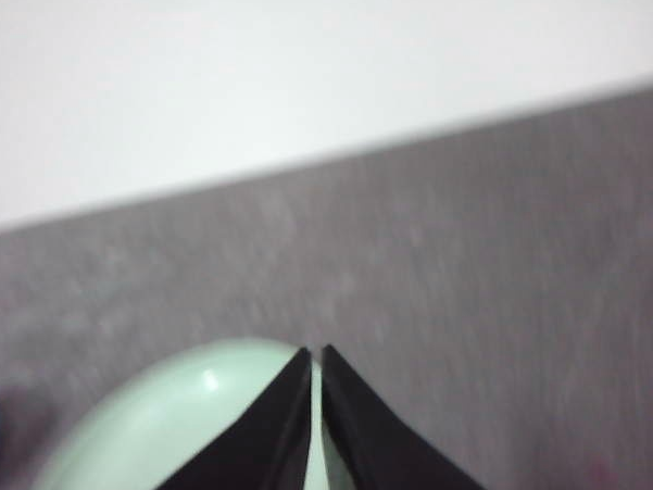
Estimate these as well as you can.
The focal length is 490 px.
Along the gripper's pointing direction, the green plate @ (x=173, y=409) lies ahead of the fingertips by 193 mm.
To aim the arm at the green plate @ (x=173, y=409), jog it 105 mm left and 174 mm down.
